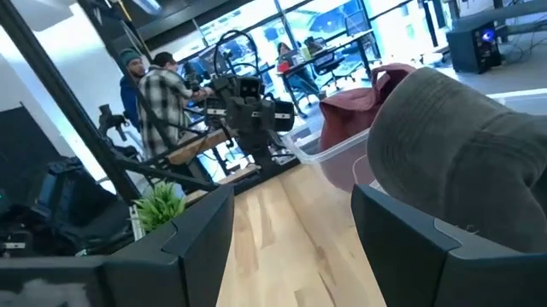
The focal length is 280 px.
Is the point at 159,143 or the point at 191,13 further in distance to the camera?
the point at 191,13

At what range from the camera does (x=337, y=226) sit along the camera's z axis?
1.575 ft

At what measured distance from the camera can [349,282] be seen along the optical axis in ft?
1.207

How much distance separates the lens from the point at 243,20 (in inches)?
164.81

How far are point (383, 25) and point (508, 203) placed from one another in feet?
16.241

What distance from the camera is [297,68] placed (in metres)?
4.430

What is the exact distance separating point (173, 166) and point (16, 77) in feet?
8.163

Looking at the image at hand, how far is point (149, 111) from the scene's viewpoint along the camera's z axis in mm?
2011

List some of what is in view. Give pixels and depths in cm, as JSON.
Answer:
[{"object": "grey cap", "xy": [462, 162], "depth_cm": 21.5}, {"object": "maroon cap", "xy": [363, 107], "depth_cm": 51.2}]

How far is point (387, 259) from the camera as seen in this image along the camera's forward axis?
9.2cm

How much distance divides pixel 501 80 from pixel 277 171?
2.785 m

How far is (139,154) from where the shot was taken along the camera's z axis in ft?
6.685

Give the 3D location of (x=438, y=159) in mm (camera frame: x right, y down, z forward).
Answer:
(139, 5, 231)

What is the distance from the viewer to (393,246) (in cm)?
8.7

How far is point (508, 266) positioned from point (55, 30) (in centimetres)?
407.7

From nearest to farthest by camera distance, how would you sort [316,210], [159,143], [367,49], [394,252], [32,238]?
[394,252]
[316,210]
[32,238]
[159,143]
[367,49]

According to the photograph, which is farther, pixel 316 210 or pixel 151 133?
pixel 151 133

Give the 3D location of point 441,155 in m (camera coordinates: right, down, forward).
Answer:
(0.140, 0.001, 0.229)
